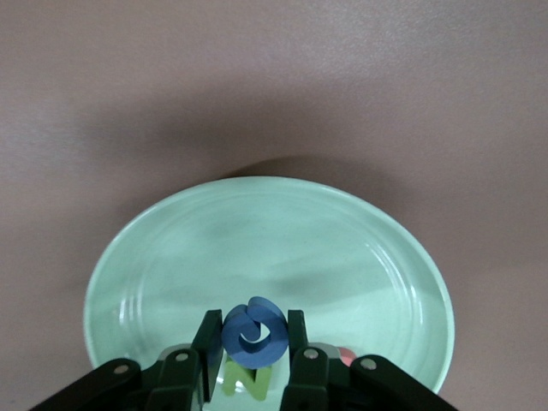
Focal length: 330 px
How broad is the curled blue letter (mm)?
31 mm.
